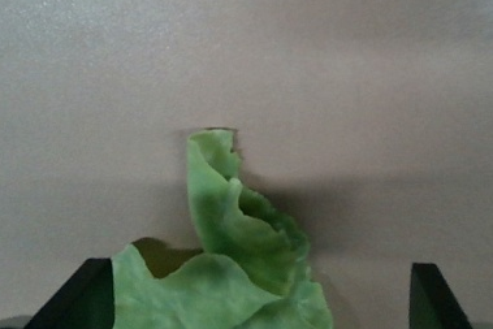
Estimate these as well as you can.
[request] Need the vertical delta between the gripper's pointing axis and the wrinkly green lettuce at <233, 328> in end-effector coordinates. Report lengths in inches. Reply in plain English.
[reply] About 1.3 in down.
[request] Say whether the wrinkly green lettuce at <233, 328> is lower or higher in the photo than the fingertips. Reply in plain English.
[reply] In the photo, the wrinkly green lettuce at <233, 328> appears lower than the fingertips.
